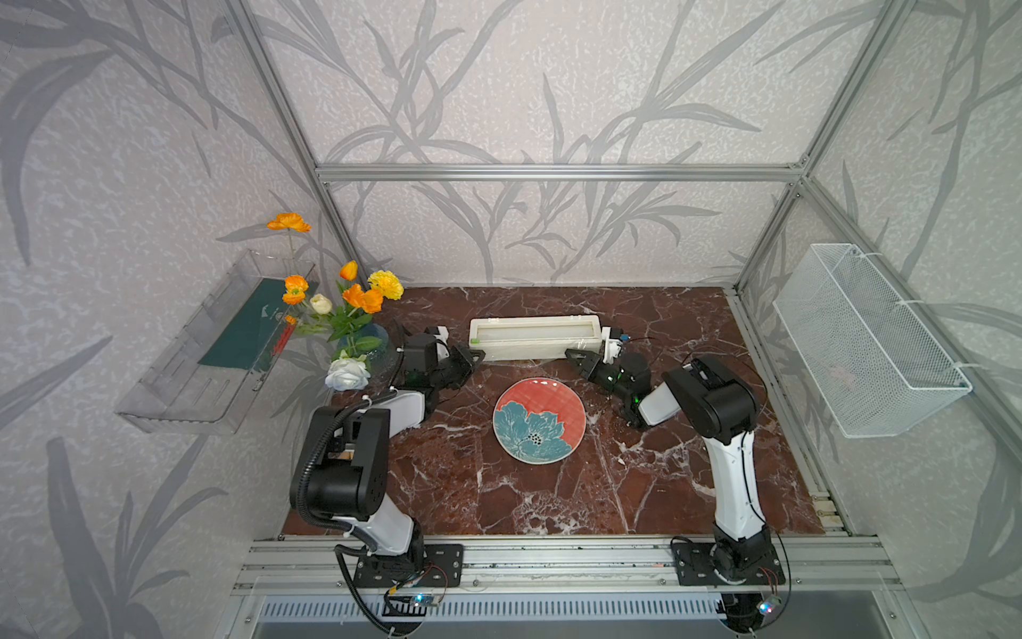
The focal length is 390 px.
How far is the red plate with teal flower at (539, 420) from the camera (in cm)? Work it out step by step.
Endpoints: (519, 382), (559, 459)
Actual size: about 20.8 cm
Size in the image = sqrt((559 - 519)^2 + (459 - 382)^2) = 87 px
Distance = focal length * actual size / size in the image = 390 * 20.8 / 87 = 93.2 cm
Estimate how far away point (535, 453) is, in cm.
87.8
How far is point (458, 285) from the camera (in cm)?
124.5
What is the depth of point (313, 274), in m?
0.782
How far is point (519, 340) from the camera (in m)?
1.014
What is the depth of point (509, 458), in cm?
87.2
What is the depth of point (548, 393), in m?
0.980
